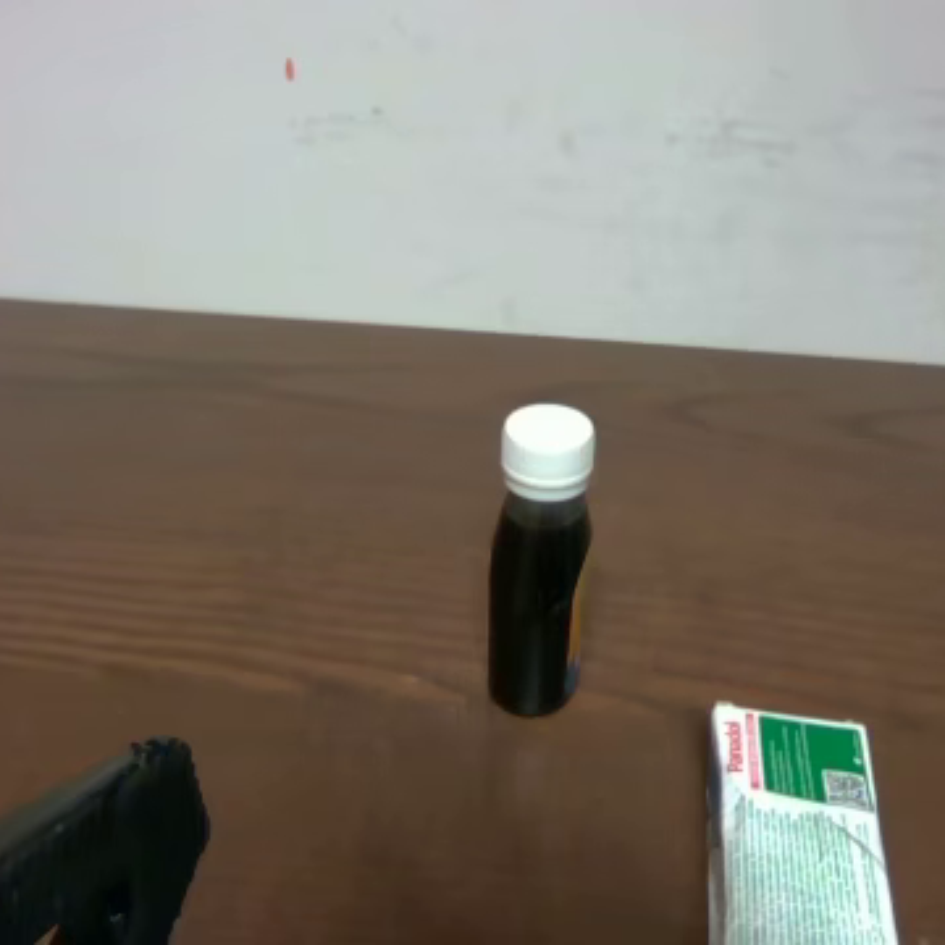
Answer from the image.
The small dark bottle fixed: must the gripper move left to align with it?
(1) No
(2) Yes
2
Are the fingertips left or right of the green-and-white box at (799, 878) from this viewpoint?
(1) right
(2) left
2
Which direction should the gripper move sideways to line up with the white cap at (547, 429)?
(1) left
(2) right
1
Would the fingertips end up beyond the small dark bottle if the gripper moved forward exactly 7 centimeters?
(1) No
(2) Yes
1
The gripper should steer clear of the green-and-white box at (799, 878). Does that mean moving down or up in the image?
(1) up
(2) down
1
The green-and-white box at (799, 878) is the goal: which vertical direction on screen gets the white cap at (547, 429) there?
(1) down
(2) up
1
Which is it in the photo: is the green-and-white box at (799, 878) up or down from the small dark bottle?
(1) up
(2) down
2
